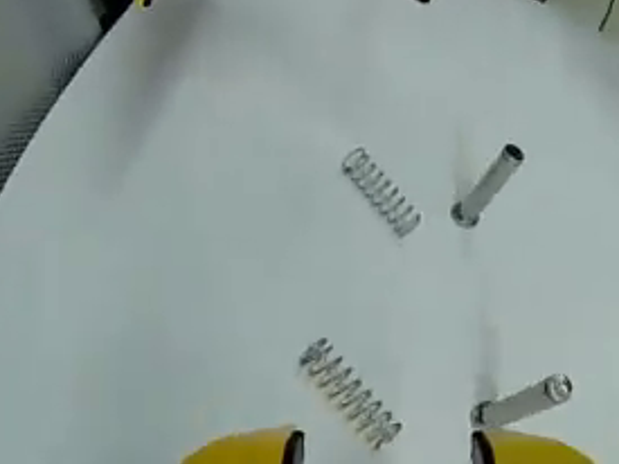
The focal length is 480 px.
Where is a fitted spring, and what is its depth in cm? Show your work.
Pixel: (334, 377)
Edge pixels: (309, 350), (390, 441)
Apparent size = √((390 − 309)² + (441 − 350)²) = 122 px
True size ≈ 5.3 cm
Depth = focal length × true size / apparent size = 480 × 5.3 / 122 = 20.9 cm
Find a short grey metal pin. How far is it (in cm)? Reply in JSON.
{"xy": [469, 210], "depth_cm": 26.5}
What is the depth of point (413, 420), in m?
0.200
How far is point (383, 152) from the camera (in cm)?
28.6
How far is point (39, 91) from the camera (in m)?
0.228
